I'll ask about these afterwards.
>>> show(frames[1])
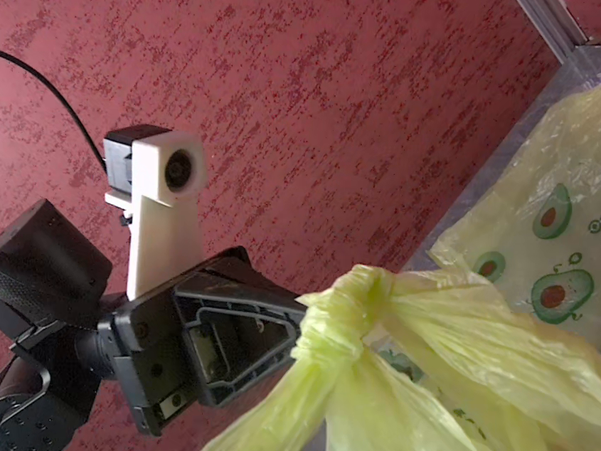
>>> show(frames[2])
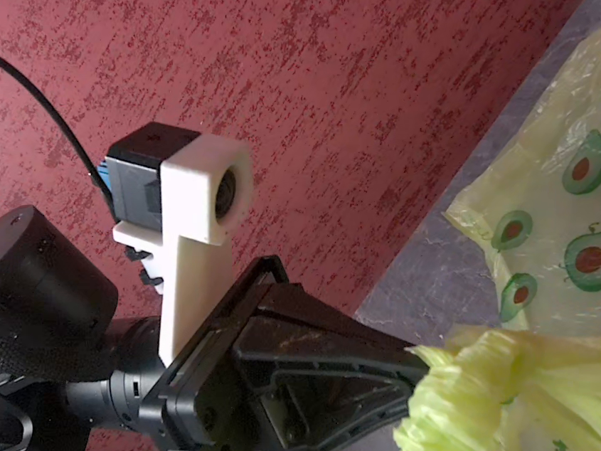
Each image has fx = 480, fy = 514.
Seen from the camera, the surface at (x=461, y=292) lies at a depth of 579 millimetres.
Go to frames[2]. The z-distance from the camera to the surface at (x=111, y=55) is 554 millimetres.
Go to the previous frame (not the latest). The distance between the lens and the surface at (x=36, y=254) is 283 millimetres.
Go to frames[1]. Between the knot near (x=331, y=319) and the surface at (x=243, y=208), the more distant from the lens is the surface at (x=243, y=208).
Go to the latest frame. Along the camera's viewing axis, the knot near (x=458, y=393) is 150 millimetres out.
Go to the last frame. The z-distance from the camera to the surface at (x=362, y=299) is 778 millimetres.
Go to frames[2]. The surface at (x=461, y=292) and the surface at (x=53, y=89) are 528 millimetres apart.
